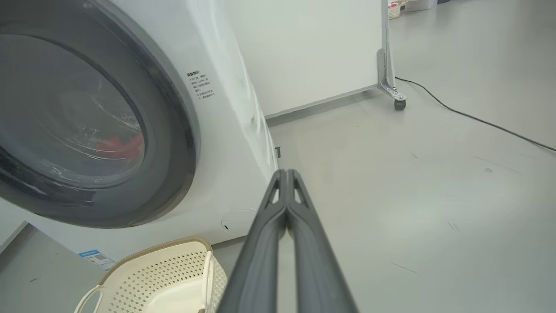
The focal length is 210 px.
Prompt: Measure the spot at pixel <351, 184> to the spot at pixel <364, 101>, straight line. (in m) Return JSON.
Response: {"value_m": 0.557}

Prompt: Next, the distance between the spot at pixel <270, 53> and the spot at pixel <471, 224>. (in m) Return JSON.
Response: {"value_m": 0.830}

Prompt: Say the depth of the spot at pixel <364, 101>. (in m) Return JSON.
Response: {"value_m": 1.002}

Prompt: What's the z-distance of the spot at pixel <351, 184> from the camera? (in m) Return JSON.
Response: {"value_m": 0.636}

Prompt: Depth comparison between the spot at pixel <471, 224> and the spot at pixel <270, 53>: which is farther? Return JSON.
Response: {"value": "spot at pixel <270, 53>"}

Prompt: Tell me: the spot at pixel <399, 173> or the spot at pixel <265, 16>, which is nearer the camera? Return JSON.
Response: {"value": "spot at pixel <399, 173>"}

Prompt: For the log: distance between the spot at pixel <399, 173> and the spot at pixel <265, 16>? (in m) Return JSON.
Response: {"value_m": 0.709}

